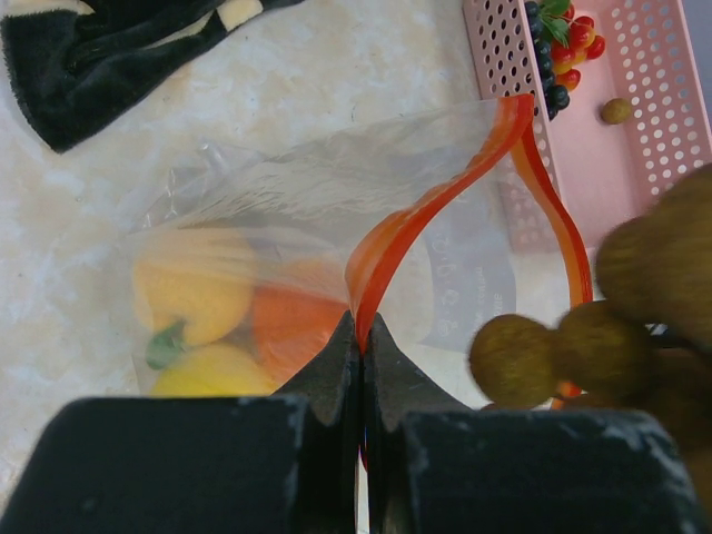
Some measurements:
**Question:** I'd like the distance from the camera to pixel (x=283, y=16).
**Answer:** about 37.6 cm

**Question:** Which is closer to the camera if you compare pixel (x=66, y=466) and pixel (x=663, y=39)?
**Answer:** pixel (x=66, y=466)

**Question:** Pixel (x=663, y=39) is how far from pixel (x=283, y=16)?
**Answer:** about 39.1 cm

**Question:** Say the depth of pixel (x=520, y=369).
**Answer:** about 7.5 cm

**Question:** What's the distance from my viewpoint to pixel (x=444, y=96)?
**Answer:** about 42.5 cm

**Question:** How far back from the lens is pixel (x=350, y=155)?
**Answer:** about 39.1 cm

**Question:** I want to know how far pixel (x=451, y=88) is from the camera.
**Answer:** about 42.8 cm

